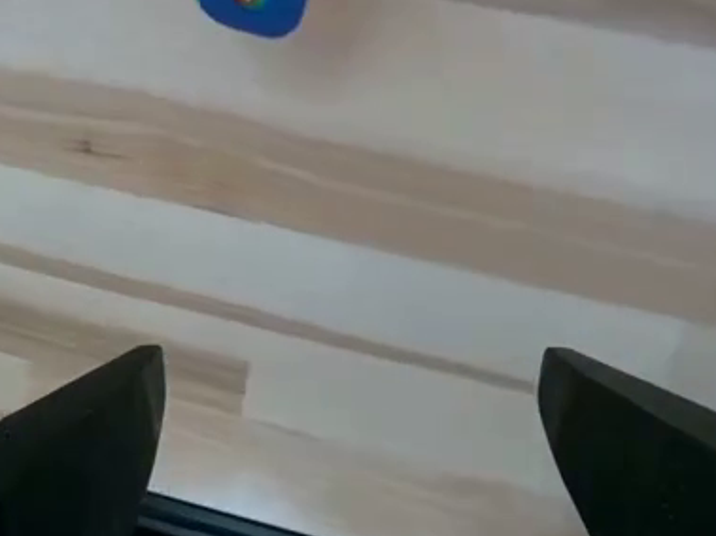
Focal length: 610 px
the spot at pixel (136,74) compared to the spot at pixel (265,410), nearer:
spot at pixel (136,74)
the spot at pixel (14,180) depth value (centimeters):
23.2
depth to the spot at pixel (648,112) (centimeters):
21.2
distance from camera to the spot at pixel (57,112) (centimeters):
22.2
